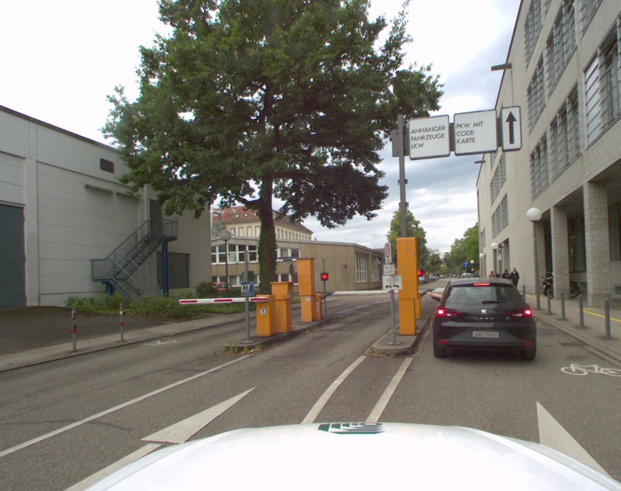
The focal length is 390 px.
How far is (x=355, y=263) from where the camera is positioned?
136ft

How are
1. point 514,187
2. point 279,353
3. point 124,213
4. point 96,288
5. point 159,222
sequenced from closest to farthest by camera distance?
point 279,353 → point 96,288 → point 124,213 → point 159,222 → point 514,187

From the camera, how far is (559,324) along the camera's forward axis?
10.3 metres

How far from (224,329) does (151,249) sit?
10906 millimetres

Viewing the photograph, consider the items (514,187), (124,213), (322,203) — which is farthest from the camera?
(514,187)

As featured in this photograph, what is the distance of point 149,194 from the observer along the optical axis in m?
24.4

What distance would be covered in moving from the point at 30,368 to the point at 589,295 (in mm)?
17212

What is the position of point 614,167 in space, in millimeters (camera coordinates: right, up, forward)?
(10028, 2550, 12299)

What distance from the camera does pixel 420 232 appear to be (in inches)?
2060

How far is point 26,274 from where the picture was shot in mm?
17536

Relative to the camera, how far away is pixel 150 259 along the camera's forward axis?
23968mm

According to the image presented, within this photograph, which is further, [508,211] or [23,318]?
[508,211]

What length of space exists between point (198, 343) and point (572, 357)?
27.6 ft

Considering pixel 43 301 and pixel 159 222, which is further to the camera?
pixel 159 222

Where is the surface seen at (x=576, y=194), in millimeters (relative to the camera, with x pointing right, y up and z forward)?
(11759, 2220, 16523)

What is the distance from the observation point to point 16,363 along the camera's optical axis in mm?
8495

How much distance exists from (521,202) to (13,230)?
29.8 m

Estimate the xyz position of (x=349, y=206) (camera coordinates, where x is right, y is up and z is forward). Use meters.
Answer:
(2.57, 2.38, 24.72)

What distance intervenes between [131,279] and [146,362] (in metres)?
16.2

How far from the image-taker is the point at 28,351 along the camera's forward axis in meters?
9.88

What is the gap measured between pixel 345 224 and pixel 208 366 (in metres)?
21.0

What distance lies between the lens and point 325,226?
91.3 ft

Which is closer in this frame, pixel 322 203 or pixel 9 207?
pixel 9 207
